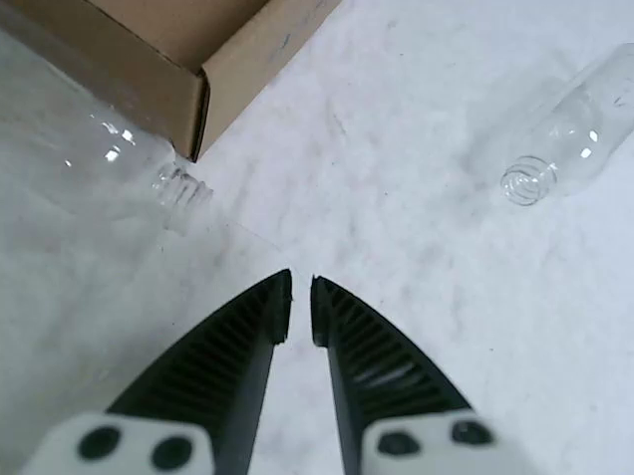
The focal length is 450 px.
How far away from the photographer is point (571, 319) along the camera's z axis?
211 mm

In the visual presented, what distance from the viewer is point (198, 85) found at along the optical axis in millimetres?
130

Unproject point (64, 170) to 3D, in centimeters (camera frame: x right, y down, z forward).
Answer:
(-8.8, -2.3, 15.9)

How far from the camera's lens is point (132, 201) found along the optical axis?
0.163 metres

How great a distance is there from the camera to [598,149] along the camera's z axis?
0.699 feet

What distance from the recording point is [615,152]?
26.0 centimetres

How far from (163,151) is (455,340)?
0.139m

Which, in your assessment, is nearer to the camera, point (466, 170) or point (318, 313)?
point (318, 313)

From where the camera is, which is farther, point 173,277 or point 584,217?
point 584,217

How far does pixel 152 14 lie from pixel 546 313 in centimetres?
21.7

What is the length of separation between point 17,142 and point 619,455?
0.899 feet

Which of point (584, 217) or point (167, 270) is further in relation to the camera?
point (584, 217)

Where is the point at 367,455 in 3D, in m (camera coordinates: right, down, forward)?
(0.008, 0.035, 0.073)

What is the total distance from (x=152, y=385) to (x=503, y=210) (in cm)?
18.4

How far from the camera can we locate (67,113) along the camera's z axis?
0.165 metres

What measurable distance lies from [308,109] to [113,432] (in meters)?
0.158

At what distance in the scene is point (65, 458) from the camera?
6.8 cm

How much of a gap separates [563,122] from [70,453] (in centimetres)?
23.2

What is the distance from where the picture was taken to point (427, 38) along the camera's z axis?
0.783 ft

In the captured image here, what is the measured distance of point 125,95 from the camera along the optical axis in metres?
0.157

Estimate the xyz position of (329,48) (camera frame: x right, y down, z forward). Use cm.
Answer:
(0.6, -9.0, 21.5)
